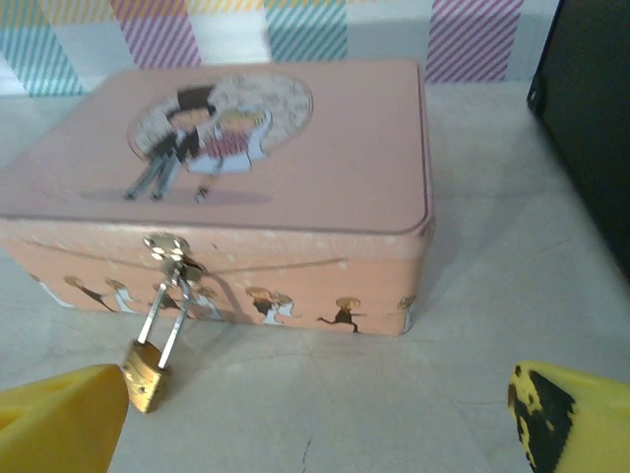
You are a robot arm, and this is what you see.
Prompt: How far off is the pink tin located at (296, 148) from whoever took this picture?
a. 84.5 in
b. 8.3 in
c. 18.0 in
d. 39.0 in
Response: b.

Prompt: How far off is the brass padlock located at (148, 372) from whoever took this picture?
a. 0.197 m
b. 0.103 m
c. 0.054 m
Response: a.

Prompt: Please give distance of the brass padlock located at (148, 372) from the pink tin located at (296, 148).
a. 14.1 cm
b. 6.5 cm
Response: a.

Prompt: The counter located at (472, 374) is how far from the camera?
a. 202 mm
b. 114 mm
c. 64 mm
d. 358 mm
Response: a.

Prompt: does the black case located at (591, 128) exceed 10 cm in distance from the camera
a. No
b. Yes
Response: b.

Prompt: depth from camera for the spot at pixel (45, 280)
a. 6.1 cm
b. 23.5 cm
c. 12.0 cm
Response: b.

